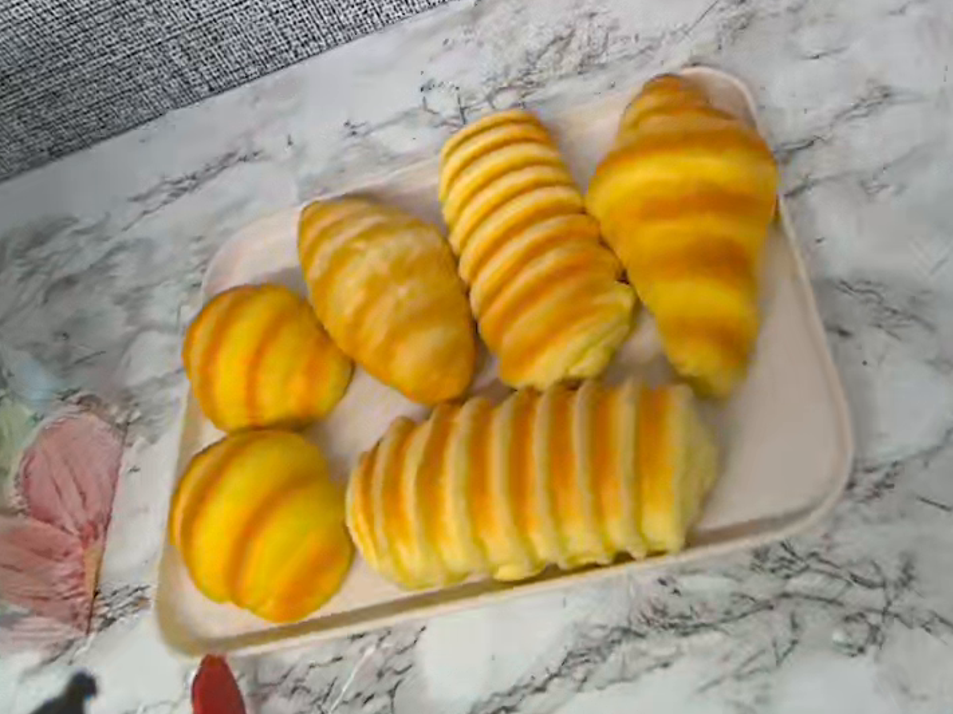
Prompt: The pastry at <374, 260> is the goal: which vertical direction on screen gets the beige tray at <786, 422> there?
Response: Up

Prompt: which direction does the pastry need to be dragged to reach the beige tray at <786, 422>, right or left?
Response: Right

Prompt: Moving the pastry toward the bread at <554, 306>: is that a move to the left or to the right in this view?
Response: Right

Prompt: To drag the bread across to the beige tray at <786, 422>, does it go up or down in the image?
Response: Down

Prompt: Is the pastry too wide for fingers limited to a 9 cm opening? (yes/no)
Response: No

